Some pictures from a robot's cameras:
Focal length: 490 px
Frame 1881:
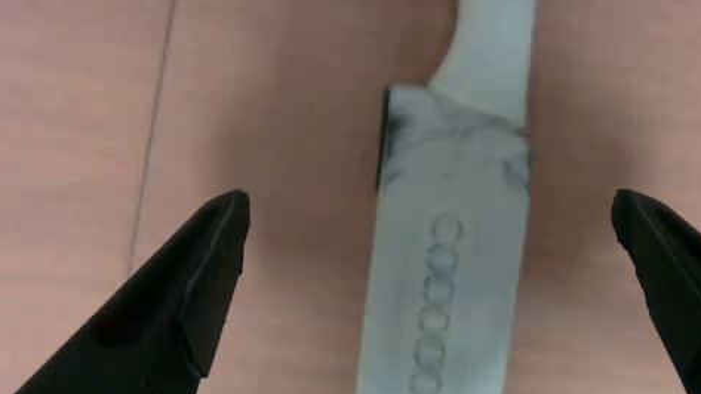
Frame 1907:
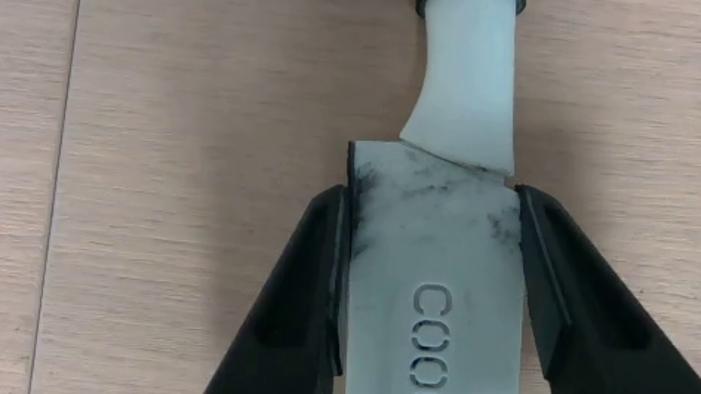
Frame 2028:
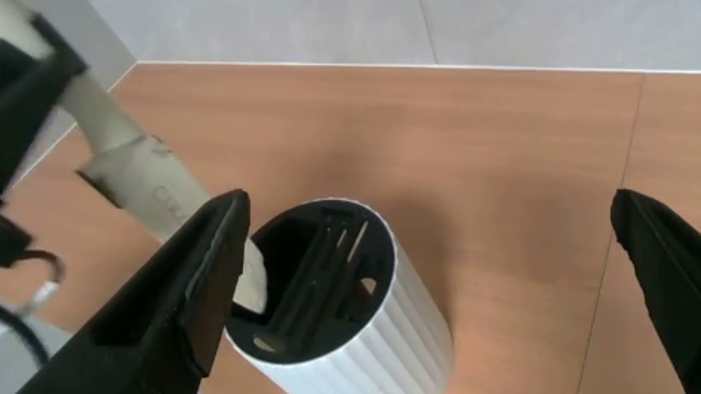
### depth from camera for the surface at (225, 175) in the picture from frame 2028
84 centimetres

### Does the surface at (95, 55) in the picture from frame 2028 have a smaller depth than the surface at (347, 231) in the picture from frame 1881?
No

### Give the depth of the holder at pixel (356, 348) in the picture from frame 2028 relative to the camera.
34 centimetres

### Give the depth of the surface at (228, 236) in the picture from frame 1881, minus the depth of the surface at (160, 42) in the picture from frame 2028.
-103 centimetres

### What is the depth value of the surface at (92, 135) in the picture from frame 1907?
14 centimetres

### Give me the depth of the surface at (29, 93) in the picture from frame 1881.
17 centimetres

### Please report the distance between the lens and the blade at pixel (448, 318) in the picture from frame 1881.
13 centimetres

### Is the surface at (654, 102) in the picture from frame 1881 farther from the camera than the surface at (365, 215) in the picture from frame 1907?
Yes

